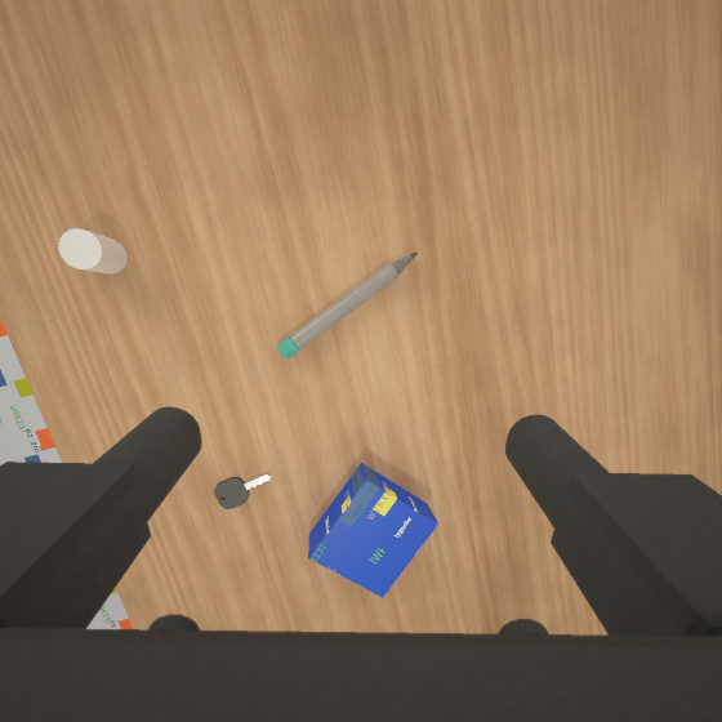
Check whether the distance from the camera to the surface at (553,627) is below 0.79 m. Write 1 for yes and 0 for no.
1

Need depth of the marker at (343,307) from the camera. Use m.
Estimated at 0.272 m.

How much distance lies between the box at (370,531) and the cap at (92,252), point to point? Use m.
About 0.297 m apart.

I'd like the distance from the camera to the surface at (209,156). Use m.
0.255 m, roughly.

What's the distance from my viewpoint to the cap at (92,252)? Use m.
0.228 m, roughly.

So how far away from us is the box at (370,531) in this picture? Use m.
Depth: 0.287 m.

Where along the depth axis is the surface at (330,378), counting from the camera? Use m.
0.295 m or so.

